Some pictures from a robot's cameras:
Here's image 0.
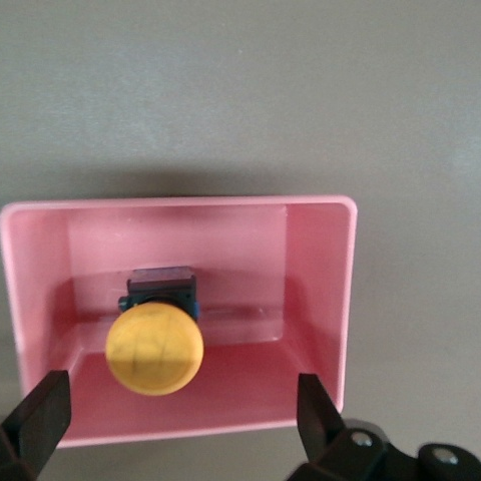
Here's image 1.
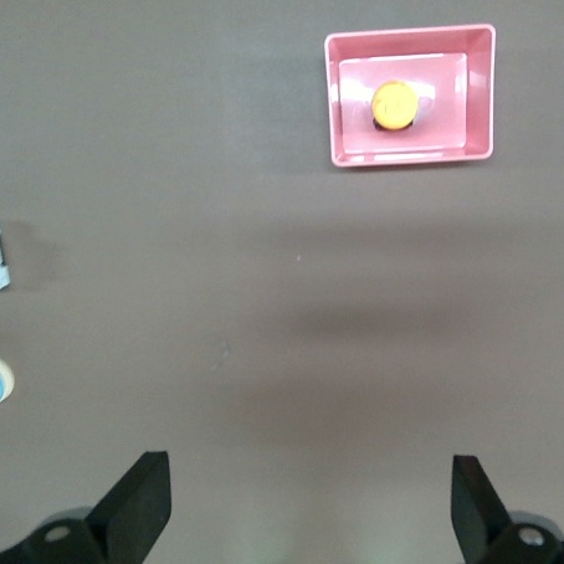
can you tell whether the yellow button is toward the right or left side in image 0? left
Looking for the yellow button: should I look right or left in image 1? right
